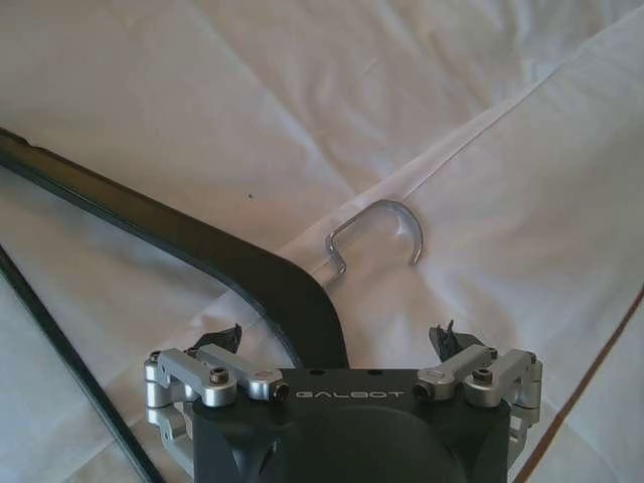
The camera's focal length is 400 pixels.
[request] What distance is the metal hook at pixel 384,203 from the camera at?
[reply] 301 millimeters
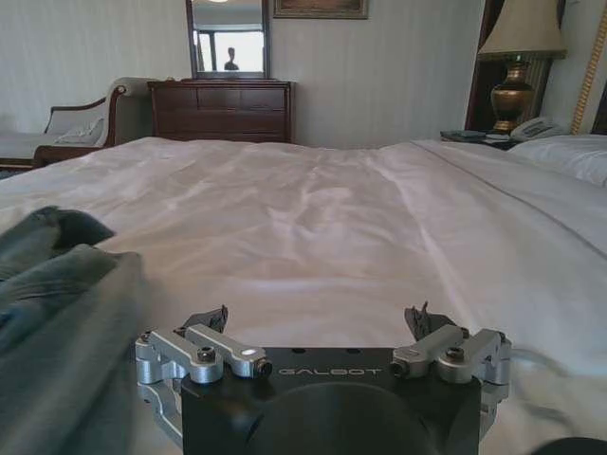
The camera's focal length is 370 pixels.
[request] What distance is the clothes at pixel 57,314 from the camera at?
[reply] 337 millimeters
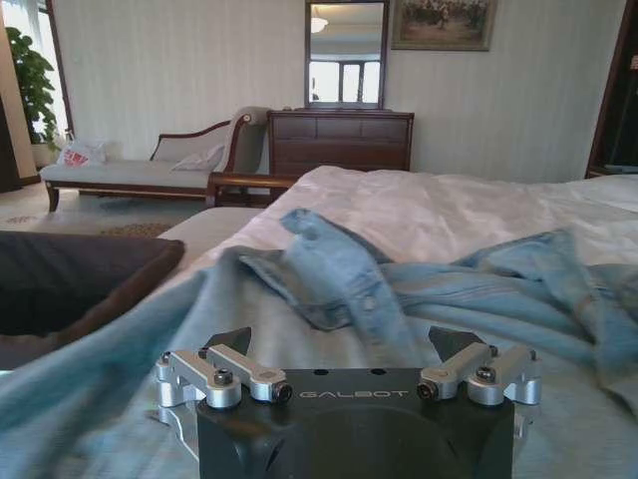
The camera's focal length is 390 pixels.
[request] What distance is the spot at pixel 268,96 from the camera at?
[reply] 3563 millimeters
